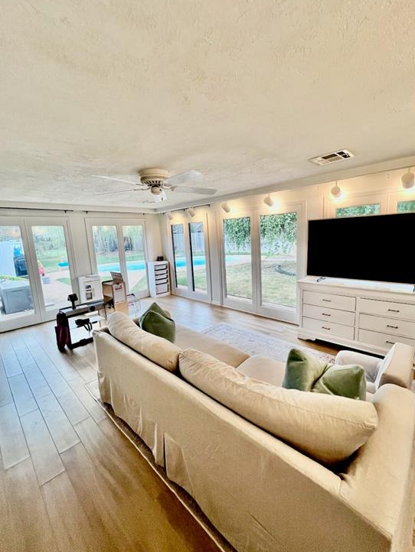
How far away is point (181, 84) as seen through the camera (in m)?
1.20

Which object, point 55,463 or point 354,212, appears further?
point 354,212

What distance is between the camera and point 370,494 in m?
0.77

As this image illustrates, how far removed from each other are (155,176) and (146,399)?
218 cm

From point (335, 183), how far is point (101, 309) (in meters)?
4.09

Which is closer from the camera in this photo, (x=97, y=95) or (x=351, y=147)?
(x=97, y=95)

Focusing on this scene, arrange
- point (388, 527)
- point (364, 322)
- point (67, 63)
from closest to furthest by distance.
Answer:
point (388, 527) → point (67, 63) → point (364, 322)

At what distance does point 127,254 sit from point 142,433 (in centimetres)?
493

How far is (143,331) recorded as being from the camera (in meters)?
2.02

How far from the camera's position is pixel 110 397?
87.6 inches

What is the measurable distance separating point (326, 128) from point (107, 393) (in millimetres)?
2991

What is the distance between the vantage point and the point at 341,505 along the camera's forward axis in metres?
0.77

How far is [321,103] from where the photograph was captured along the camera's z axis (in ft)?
4.75

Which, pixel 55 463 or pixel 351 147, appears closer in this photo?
pixel 55 463

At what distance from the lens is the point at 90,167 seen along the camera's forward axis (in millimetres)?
2467

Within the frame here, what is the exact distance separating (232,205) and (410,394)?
13.4ft

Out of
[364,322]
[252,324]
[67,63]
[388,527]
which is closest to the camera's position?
[388,527]

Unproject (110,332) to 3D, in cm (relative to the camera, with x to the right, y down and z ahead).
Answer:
(-90, 53, 221)

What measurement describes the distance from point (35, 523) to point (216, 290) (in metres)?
4.37

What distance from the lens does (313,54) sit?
104 cm

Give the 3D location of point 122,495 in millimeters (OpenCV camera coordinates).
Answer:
(-538, 1395, 1524)

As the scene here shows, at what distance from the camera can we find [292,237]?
3.96 m

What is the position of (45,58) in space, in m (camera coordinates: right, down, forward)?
(-0.69, -0.93, 0.99)
